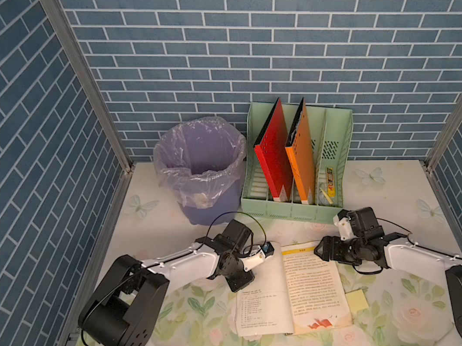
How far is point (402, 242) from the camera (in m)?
0.667
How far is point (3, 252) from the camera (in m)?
0.672
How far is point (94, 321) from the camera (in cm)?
46.1
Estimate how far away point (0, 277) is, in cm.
67.0
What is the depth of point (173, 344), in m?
0.824
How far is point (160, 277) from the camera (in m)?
0.485
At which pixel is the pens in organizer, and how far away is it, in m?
(331, 192), 1.128 m
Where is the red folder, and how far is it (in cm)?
(273, 149), 87.3 cm
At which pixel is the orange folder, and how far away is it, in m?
(298, 145), 0.879 m
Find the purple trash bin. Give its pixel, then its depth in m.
(199, 162), 1.040 m
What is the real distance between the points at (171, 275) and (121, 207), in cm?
68.9
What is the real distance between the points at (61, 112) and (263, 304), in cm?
76.2
